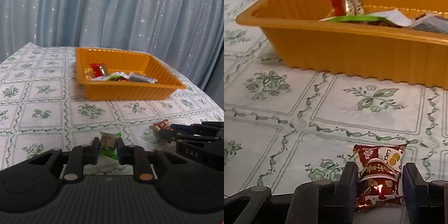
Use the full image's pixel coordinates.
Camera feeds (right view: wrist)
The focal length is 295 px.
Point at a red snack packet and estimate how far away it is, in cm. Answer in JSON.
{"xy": [380, 175], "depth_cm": 13.7}
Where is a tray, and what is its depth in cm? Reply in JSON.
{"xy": [401, 60], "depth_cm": 23.8}
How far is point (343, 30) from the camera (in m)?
0.214
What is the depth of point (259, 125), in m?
0.219
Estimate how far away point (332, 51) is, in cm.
24.9
